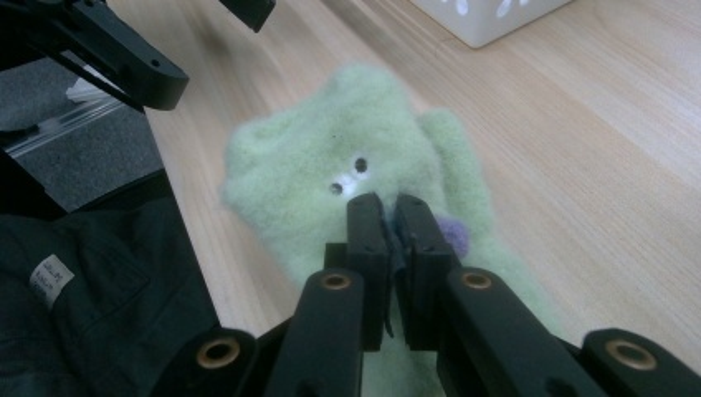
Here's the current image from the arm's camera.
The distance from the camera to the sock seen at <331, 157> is 4 in.
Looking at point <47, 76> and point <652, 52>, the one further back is point <47, 76>.
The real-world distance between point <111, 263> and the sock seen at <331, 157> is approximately 10 in.
